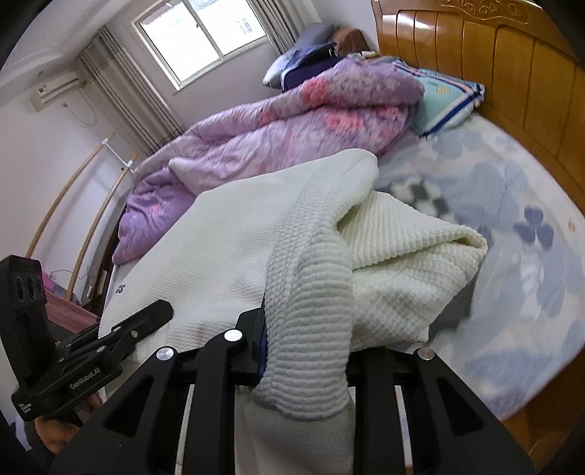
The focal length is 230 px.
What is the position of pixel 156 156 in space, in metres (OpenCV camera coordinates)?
(-0.901, -0.541, 1.233)

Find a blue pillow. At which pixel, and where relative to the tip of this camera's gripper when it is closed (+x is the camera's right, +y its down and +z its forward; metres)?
(442, 99), offset (0.598, -0.588, 0.491)

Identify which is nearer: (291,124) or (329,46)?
(291,124)

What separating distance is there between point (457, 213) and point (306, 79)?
71.14 inches

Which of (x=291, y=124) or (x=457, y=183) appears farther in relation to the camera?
(x=291, y=124)

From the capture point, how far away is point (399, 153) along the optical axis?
0.683 meters

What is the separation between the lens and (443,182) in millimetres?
549

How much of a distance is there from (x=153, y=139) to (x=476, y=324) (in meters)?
3.756

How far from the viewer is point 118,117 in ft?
7.358

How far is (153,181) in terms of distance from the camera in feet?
3.768

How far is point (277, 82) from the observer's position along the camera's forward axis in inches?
75.44

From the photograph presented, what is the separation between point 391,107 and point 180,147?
120.7 cm

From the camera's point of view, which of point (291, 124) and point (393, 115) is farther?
point (291, 124)

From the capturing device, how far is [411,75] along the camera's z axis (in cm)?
56.1

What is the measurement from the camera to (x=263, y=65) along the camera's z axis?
233.6 cm

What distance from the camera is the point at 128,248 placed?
960 mm

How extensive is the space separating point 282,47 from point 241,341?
3152 millimetres

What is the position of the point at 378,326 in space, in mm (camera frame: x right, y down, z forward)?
(31, 31, 71)
